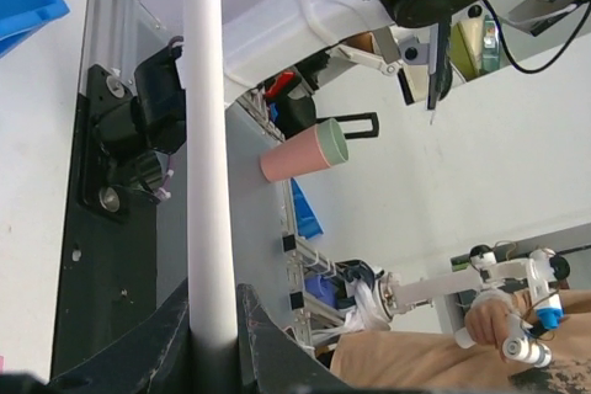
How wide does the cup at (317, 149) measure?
Looks like 73 mm.
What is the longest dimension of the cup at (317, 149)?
Approximately 169 mm.
